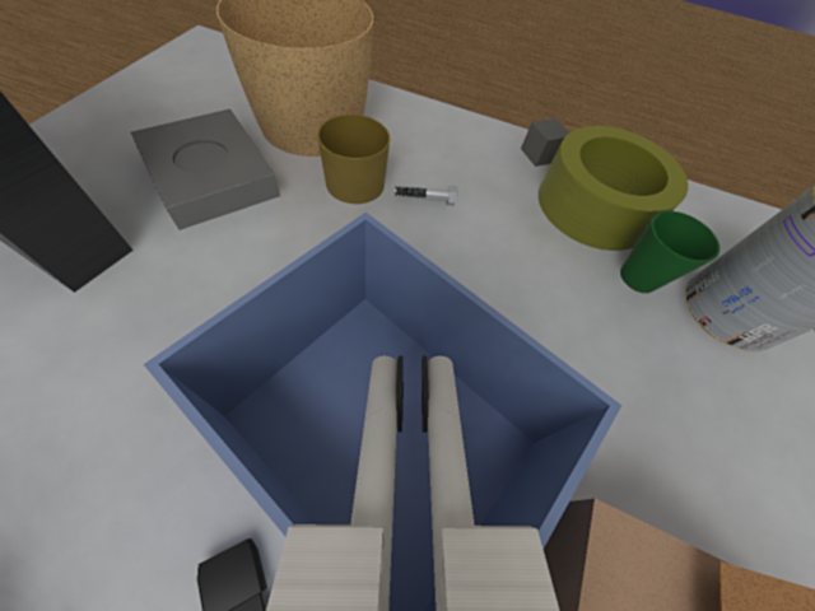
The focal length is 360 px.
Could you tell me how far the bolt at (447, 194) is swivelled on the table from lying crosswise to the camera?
approximately 1°
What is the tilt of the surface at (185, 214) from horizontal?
approximately 90°
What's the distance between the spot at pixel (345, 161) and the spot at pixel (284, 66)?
approximately 8 cm
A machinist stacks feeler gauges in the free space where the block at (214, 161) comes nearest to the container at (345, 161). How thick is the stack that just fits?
approximately 4 cm
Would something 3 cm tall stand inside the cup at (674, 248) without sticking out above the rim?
yes
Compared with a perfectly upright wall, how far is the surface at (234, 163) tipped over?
approximately 89°
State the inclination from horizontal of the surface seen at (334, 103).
approximately 84°
